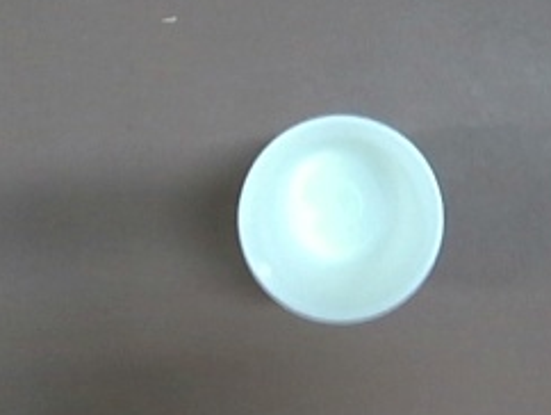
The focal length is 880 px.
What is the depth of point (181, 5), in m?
0.40
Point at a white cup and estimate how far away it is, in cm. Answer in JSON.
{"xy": [338, 199], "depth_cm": 39.0}
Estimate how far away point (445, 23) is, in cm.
39.9
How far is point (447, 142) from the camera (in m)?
0.40
